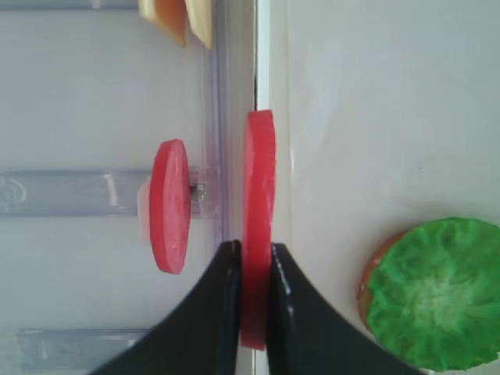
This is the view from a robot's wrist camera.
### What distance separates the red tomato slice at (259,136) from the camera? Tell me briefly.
Relative to the camera, the red tomato slice at (259,136) sits at a depth of 10.0cm.

